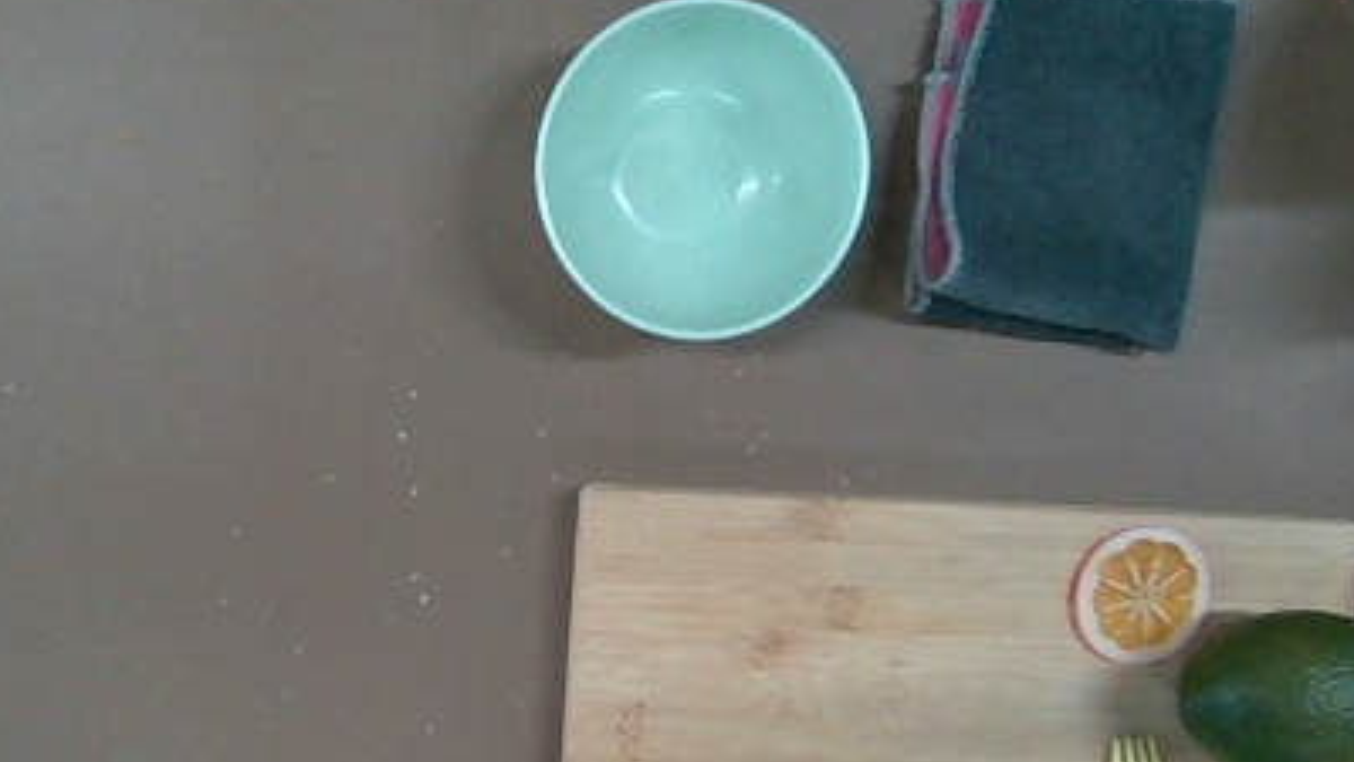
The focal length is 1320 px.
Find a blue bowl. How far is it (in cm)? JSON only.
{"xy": [705, 160], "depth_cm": 50.5}
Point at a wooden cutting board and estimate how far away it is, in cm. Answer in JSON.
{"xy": [841, 709], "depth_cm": 54.6}
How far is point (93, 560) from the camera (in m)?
0.54
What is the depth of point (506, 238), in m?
0.52
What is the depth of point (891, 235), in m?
0.53
